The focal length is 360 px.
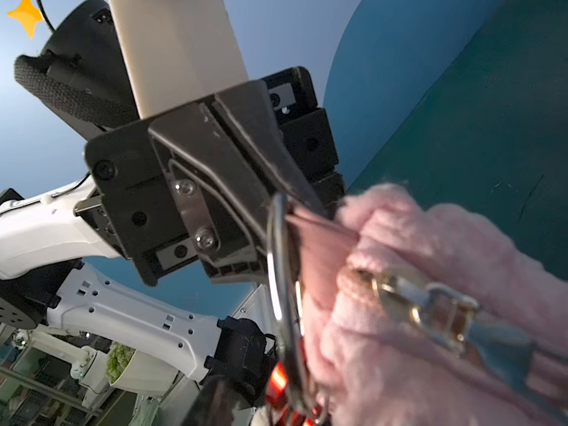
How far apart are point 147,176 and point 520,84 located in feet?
1.840

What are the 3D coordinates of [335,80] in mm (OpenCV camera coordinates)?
(100, -242, 686)

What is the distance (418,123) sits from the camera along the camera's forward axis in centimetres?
67.1

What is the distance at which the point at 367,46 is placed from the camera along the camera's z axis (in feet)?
2.203

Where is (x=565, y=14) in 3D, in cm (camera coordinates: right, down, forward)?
(41.2, -27.2, 51.5)

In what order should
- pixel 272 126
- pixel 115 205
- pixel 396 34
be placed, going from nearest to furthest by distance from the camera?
pixel 272 126 → pixel 115 205 → pixel 396 34

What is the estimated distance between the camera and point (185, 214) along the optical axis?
14.4 centimetres

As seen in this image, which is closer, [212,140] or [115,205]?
[212,140]

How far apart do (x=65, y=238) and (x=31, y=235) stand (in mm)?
31

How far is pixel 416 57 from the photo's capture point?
2.260 ft

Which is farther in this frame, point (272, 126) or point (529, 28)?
point (529, 28)

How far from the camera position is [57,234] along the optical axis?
1.207ft

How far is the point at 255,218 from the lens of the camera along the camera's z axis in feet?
0.362

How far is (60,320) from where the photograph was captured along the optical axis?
1.352ft

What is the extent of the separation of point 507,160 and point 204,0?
458mm

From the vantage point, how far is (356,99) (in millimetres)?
704

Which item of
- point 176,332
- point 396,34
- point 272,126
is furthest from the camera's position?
point 396,34

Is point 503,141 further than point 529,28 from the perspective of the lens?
No

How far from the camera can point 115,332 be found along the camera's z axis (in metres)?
0.433

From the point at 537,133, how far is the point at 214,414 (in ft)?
1.660

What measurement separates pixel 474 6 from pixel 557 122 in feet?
1.170

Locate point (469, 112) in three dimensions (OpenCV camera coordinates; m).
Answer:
(0.297, -0.152, 0.570)

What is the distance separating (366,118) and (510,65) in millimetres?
254
